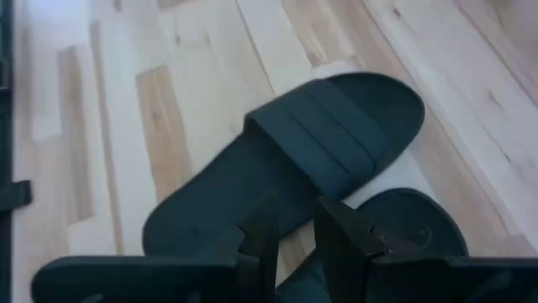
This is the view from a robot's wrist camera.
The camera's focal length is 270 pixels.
How far is the wide strap @ (311, 120) from the tool's pointing line, up or down, in the wrist camera image? No need to be exact.

up 1 centimeter

find the forward offset of the wide strap @ (311, 120) from the fingertips along the tool axis
Options: 6 centimeters | 9 centimeters | 13 centimeters

9 centimeters

Measure the sideways offset of the wide strap @ (311, 120) from the jaws. No need to be exact.

right 2 centimeters

Is the tool tip left of the black slide @ (324, 137)?
Options: Yes | No

Yes

